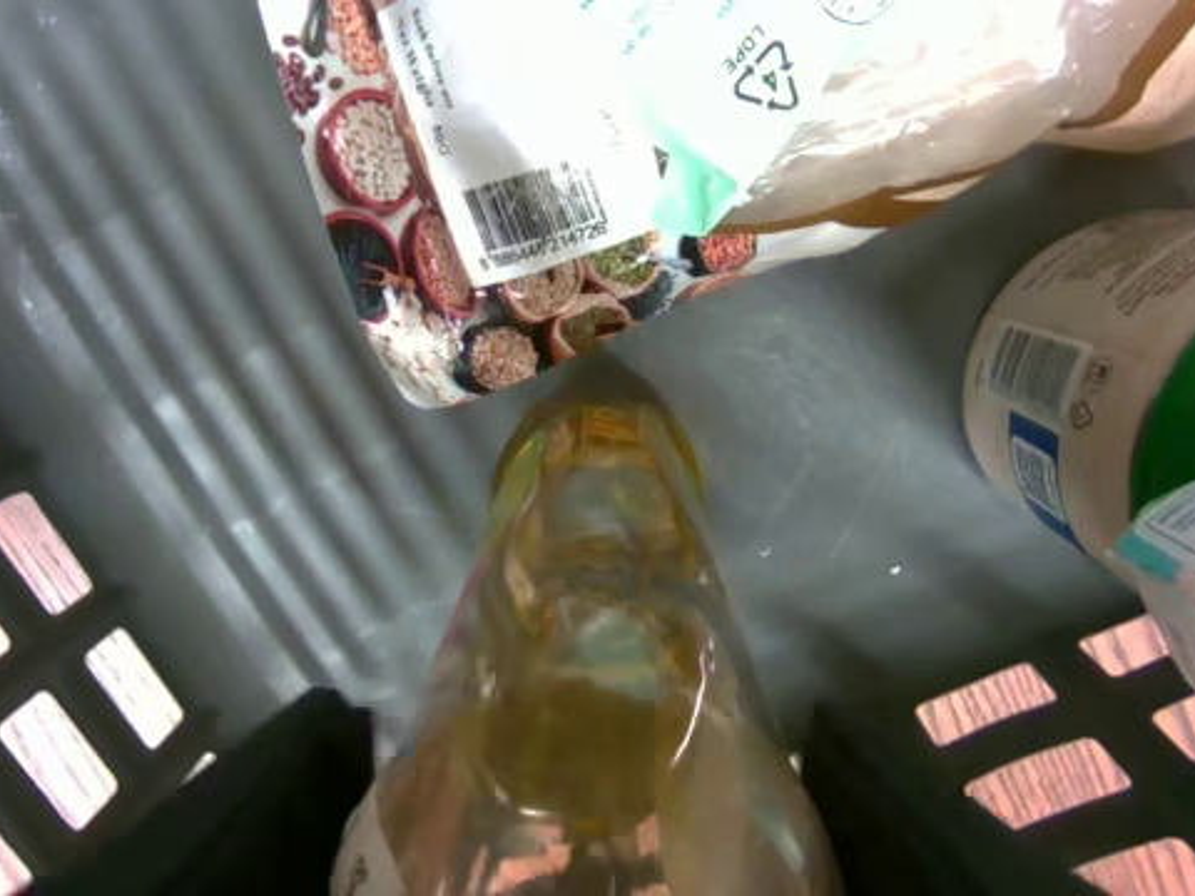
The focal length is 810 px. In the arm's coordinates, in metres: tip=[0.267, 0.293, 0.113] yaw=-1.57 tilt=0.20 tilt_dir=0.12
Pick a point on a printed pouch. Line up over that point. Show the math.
Printed pouch: at (501, 212)
Where the gripper would land: (583, 497)
Gap right in the image: about -0.015 m
Gap up in the image: about 0.061 m
Image right, in the arm's axes = (cos(yaw), sin(yaw)) = (cos(-1.57), sin(-1.57)) = (0.001, -1.000)
Image up, in the arm's axes = (-sin(yaw), cos(yaw)) = (1.000, 0.001)
Move = gap right * image right + gap up * image up = -0.015 * (0.001, -1.000) + 0.061 * (1.000, 0.001) = (0.061, 0.015) m
Goal = tip + move = (0.267, 0.293) + (0.061, 0.015) = (0.328, 0.308) m
Length of the move = sqrt(0.061^2 + 0.015^2) = 0.063 m
Already lined up (within 0.02 m)? 0.063 >= 0.02, so no
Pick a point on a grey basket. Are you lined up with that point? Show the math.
Grey basket: at (78, 324)
Where the gripper would land: (583, 497)
Gap right in the image: about -0.112 m
Gap up in the image: about 0.038 m
Image right, in the arm's axes = (cos(yaw), sin(yaw)) = (cos(-1.57), sin(-1.57)) = (0.001, -1.000)
Image up, in the arm's axes = (-sin(yaw), cos(yaw)) = (1.000, 0.001)
Move = gap right * image right + gap up * image up = -0.112 * (0.001, -1.000) + 0.038 * (1.000, 0.001) = (0.038, 0.112) m
Goal = tip + move = (0.267, 0.293) + (0.038, 0.112) = (0.305, 0.405) m
Length of the move = sqrt(0.038^2 + 0.112^2) = 0.118 m
Lined up (within 0.02 m)? 0.118 >= 0.02, so no
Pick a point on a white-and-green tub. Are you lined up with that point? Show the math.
White-and-green tub: at (1176, 374)
Where the gripper would land: (583, 497)
Gap right in the image: about 0.081 m
Gap up in the image: about 0.040 m
Image right, in the arm's axes = (cos(yaw), sin(yaw)) = (cos(-1.57), sin(-1.57)) = (0.001, -1.000)
Image up, in the arm's axes = (-sin(yaw), cos(yaw)) = (1.000, 0.001)
Move = gap right * image right + gap up * image up = 0.081 * (0.001, -1.000) + 0.040 * (1.000, 0.001) = (0.040, -0.081) m
Goal = tip + move = (0.267, 0.293) + (0.040, -0.081) = (0.307, 0.212) m
Length of the move = sqrt(0.040^2 + (-0.081)^2) = 0.090 m
Lined up (within 0.02 m)? 0.090 >= 0.02, so no
